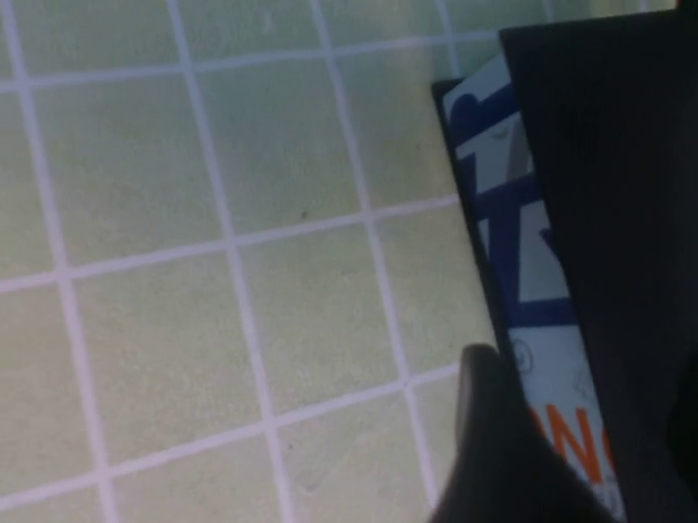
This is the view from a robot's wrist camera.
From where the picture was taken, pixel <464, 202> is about 193mm away.
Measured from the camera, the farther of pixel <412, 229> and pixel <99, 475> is pixel <412, 229>.
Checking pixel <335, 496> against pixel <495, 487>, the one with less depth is pixel <495, 487>.
